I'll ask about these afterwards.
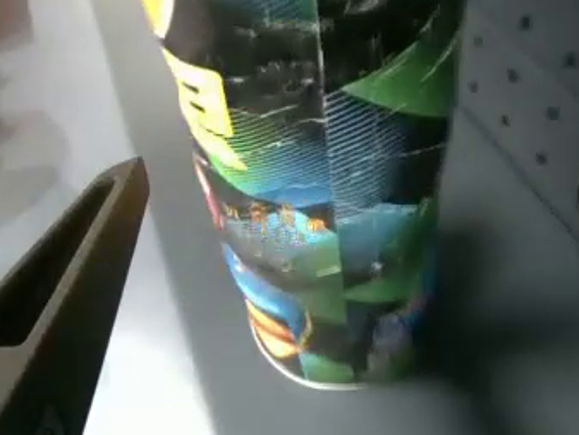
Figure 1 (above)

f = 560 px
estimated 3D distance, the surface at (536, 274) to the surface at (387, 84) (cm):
15.9
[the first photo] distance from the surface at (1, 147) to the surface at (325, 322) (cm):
23.2
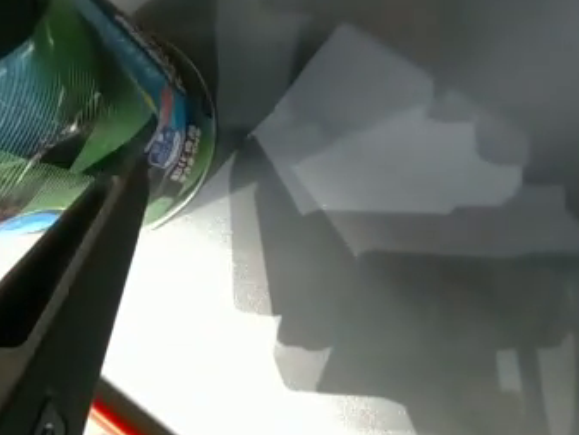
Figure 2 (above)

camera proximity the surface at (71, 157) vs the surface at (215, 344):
surface at (71, 157)
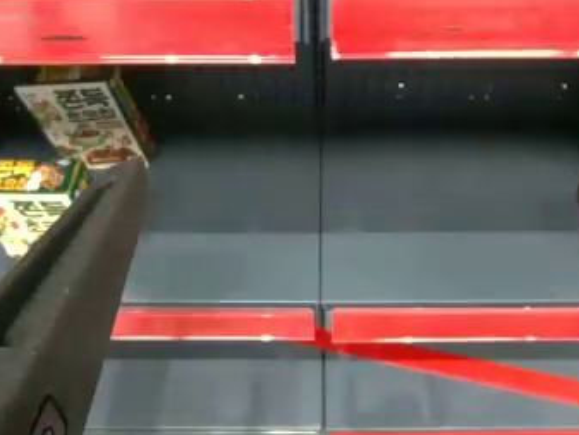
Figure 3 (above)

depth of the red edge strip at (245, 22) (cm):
30.6
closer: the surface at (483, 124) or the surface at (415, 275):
surface at (415, 275)
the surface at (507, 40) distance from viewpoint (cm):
31.1
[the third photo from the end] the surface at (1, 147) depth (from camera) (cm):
31.6
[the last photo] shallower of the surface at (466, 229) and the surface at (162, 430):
surface at (466, 229)
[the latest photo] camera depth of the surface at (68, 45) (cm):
31.9
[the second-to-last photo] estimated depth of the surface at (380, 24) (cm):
19.4
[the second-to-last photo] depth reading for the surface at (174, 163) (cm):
17.0
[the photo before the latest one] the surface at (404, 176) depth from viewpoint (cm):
19.0
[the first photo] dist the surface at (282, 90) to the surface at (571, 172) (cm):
14.8
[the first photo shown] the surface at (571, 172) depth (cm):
20.4
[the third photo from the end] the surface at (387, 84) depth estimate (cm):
10.1
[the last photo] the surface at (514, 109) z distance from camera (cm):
76.9
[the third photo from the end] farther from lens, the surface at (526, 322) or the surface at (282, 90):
surface at (526, 322)
